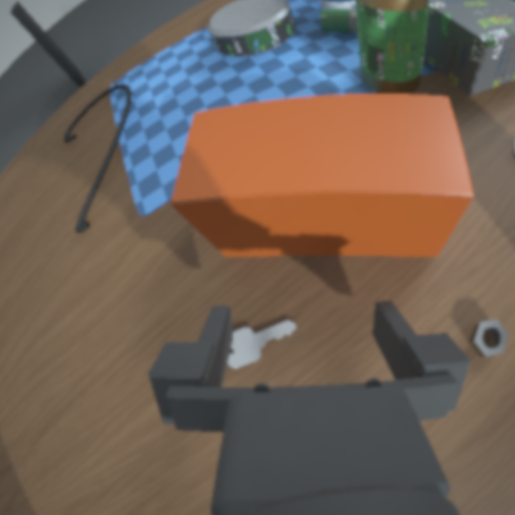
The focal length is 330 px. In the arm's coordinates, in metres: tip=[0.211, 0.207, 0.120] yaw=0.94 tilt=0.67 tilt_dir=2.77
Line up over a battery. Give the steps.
Battery: at (339, 19)
Spot straight below the gripper: (311, 328)
Error right in the picture: about 0.050 m
Error up in the picture: about 0.276 m
Picture right, in the arm's axes = (cos(yaw), sin(yaw)) = (cos(0.94), sin(0.94)) = (0.590, 0.808)
Picture up, in the arm's axes = (-sin(yaw), cos(yaw)) = (-0.808, 0.590)
Move = error right * picture right + error up * picture up = 0.050 * (0.590, 0.808) + 0.276 * (-0.808, 0.590) = (-0.194, 0.203) m
Goal = tip + move = (0.211, 0.207) + (-0.194, 0.203) = (0.017, 0.410) m
Length of the move = sqrt((-0.194)^2 + 0.203^2) = 0.281 m
Lined up to begin with (within 0.02 m)? 0.281 >= 0.02, so no
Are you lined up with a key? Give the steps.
Key: at (252, 343)
Spot straight below the gripper: (311, 328)
Error right in the picture: about -0.034 m
Error up in the picture: about -0.006 m
Picture right, in the arm's axes = (cos(yaw), sin(yaw)) = (cos(0.94), sin(0.94)) = (0.590, 0.808)
Picture up, in the arm's axes = (-sin(yaw), cos(yaw)) = (-0.808, 0.590)
Move = error right * picture right + error up * picture up = -0.034 * (0.590, 0.808) + (-0.006) * (-0.808, 0.590) = (-0.015, -0.031) m
Goal = tip + move = (0.211, 0.207) + (-0.015, -0.031) = (0.196, 0.176) m
Length of the move = sqrt((-0.015)^2 + (-0.031)^2) = 0.034 m
Lined up (within 0.02 m)? 0.034 >= 0.02, so no
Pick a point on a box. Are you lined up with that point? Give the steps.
Box: at (483, 40)
Spot straight below the gripper: (311, 328)
Error right in the picture: about 0.143 m
Error up in the picture: about 0.175 m
Picture right, in the arm's axes = (cos(yaw), sin(yaw)) = (cos(0.94), sin(0.94)) = (0.590, 0.808)
Picture up, in the arm's axes = (-sin(yaw), cos(yaw)) = (-0.808, 0.590)
Move = error right * picture right + error up * picture up = 0.143 * (0.590, 0.808) + 0.175 * (-0.808, 0.590) = (-0.057, 0.219) m
Goal = tip + move = (0.211, 0.207) + (-0.057, 0.219) = (0.154, 0.426) m
Length of the move = sqrt((-0.057)^2 + 0.219^2) = 0.226 m
Lined up (within 0.02 m)? 0.226 >= 0.02, so no
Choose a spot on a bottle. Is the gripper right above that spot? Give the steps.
Bottle: at (391, 14)
Spot straight below the gripper: (311, 328)
Error right in the picture: about 0.075 m
Error up in the picture: about 0.176 m
Picture right, in the arm's axes = (cos(yaw), sin(yaw)) = (cos(0.94), sin(0.94)) = (0.590, 0.808)
Picture up, in the arm's axes = (-sin(yaw), cos(yaw)) = (-0.808, 0.590)
Move = error right * picture right + error up * picture up = 0.075 * (0.590, 0.808) + 0.176 * (-0.808, 0.590) = (-0.098, 0.164) m
Goal = tip + move = (0.211, 0.207) + (-0.098, 0.164) = (0.113, 0.371) m
Length of the move = sqrt((-0.098)^2 + 0.164^2) = 0.191 m
Lined up (within 0.02 m)? 0.191 >= 0.02, so no
